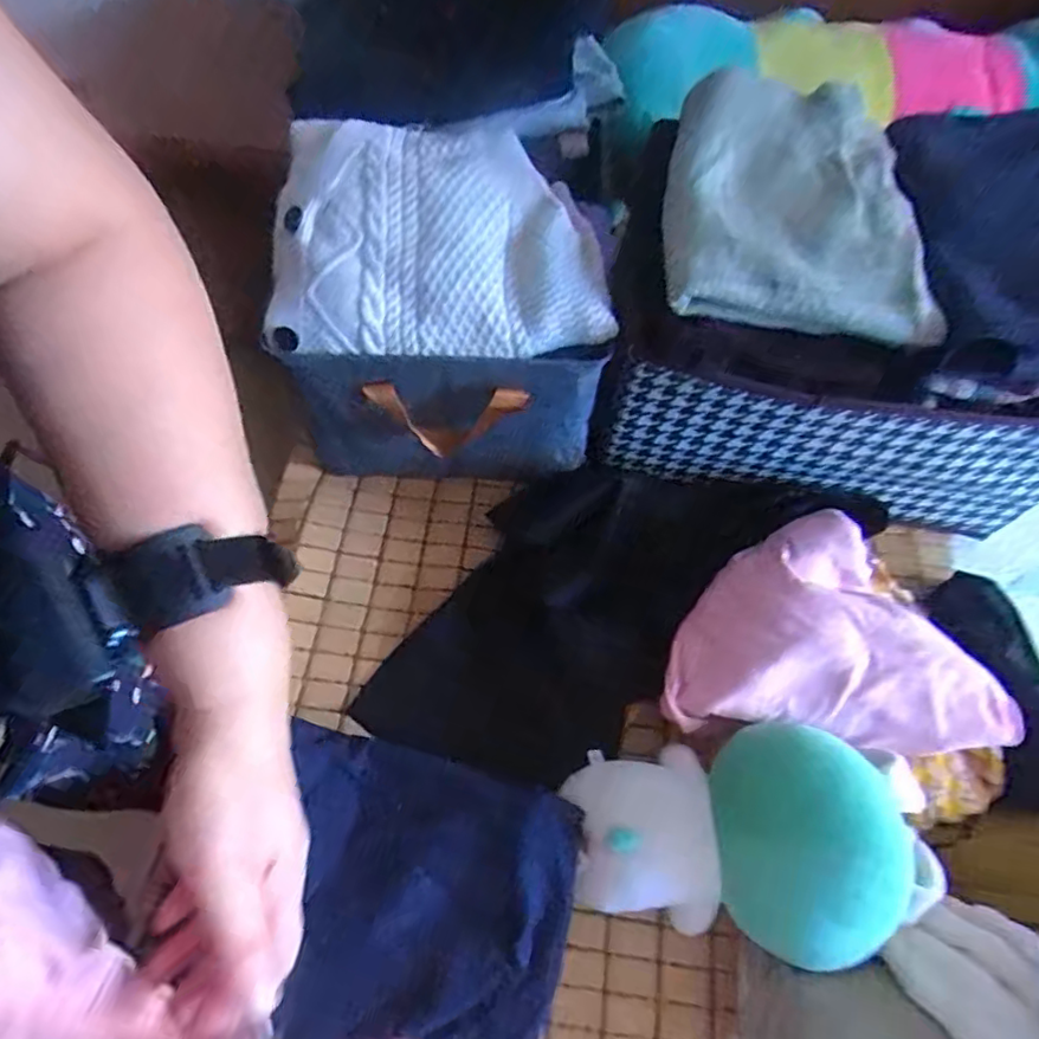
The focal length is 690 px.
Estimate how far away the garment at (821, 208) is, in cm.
54.2
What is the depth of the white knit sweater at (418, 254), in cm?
54.4
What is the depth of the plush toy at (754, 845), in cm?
47.1
